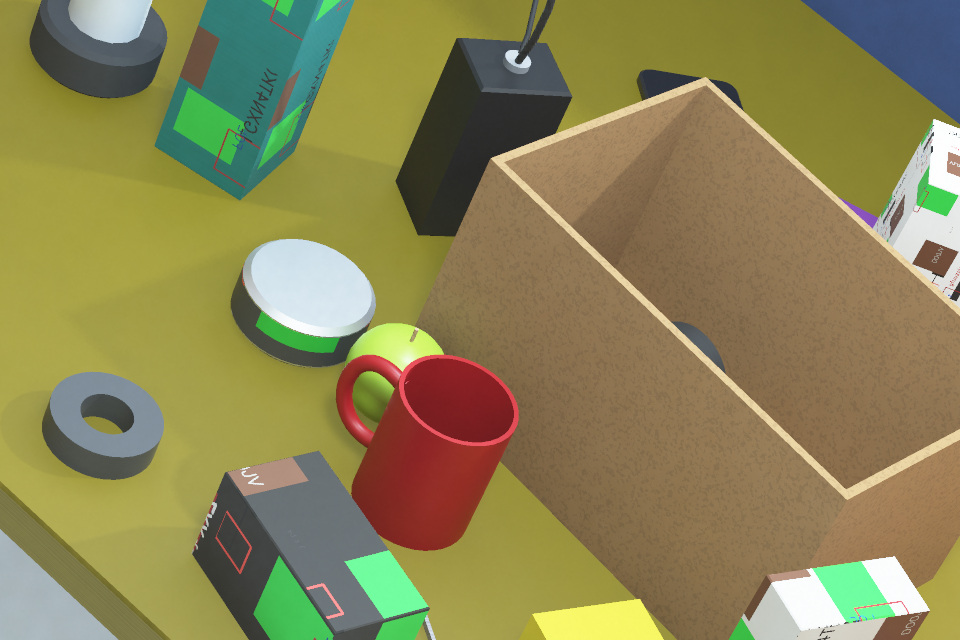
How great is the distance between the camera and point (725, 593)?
6.445 feet

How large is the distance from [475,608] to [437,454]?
3.88 inches

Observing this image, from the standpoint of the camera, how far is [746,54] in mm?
2472

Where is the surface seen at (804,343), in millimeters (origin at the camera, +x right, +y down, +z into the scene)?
(204, 15, 2129)

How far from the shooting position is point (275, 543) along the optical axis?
1.849m

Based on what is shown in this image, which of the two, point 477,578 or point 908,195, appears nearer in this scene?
point 477,578

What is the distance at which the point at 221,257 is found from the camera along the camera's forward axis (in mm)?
2113

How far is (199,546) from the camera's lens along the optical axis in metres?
1.911

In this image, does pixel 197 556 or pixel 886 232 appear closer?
pixel 197 556

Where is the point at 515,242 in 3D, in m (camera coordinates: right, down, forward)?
(0.021, -0.046, 1.999)

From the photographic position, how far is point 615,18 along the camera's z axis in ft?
8.032

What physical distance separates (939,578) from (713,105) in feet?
1.077

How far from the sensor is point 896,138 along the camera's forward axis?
245.9 centimetres

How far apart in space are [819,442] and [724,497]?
0.217 meters

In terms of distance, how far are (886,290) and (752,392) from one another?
0.141 m

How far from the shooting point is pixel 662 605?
6.572 feet

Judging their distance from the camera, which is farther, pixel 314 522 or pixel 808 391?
pixel 808 391
